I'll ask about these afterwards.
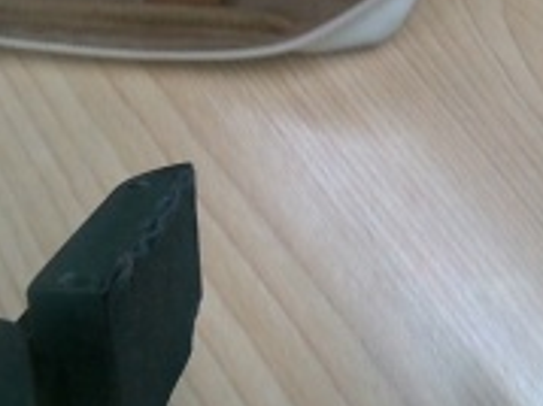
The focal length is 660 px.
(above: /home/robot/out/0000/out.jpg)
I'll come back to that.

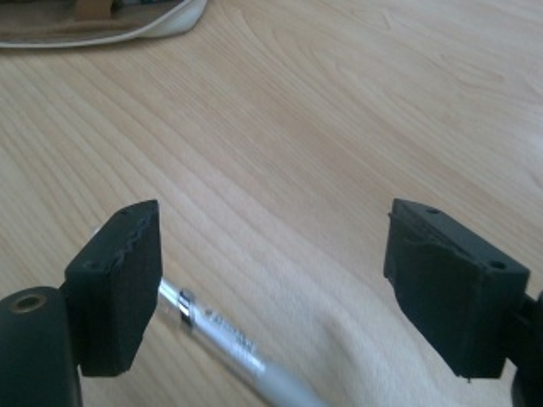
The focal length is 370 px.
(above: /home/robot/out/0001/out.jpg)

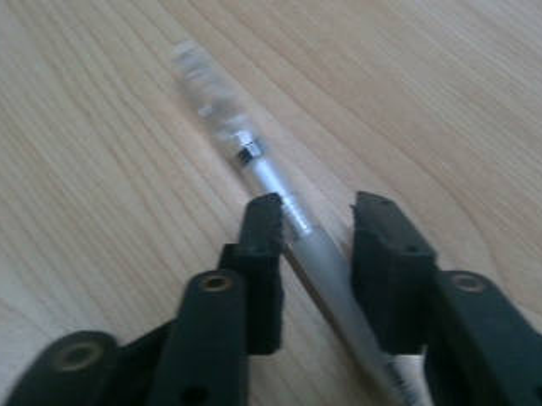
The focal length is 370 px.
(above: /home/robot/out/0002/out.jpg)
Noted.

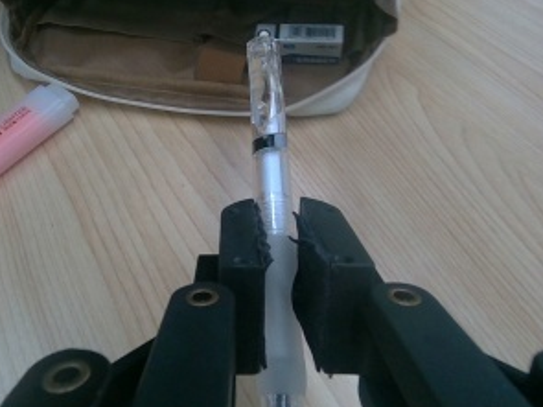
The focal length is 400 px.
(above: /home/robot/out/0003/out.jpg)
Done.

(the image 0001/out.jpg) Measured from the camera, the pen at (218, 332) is five inches away.
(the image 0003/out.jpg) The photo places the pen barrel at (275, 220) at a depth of four inches.
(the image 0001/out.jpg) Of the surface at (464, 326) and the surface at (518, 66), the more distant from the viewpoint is the surface at (518, 66).
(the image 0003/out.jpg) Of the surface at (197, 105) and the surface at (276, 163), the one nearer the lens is the surface at (276, 163).
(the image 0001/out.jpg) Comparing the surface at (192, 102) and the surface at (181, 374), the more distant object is the surface at (192, 102).
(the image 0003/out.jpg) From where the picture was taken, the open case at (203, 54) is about eight inches away.
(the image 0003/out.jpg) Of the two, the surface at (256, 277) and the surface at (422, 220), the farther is the surface at (422, 220).
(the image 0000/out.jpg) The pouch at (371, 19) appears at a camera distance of eight inches.
